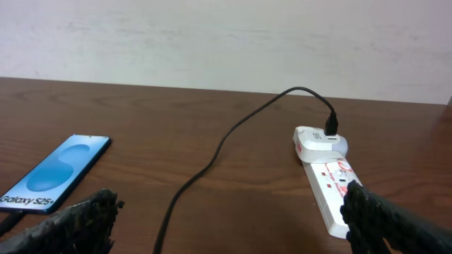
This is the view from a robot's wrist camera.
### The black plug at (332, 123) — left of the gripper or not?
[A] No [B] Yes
[A] No

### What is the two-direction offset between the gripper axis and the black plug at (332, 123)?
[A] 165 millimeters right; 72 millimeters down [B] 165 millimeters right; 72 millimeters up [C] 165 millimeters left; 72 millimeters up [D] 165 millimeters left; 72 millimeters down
[A] 165 millimeters right; 72 millimeters down

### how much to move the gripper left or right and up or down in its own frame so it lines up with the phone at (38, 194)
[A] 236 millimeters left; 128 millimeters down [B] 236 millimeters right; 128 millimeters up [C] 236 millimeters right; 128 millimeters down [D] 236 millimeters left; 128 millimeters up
[A] 236 millimeters left; 128 millimeters down

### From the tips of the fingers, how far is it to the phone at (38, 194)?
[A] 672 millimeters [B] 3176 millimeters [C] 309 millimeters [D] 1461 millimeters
[C] 309 millimeters

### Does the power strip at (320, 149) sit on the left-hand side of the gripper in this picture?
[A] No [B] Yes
[A] No

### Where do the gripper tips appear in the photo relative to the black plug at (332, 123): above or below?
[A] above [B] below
[B] below

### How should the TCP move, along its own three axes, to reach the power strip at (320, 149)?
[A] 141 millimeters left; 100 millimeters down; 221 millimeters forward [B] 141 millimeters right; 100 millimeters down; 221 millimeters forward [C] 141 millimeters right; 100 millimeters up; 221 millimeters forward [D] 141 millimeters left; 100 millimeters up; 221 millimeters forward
[B] 141 millimeters right; 100 millimeters down; 221 millimeters forward

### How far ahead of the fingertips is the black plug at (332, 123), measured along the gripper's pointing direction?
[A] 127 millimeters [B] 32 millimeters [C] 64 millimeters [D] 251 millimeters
[D] 251 millimeters

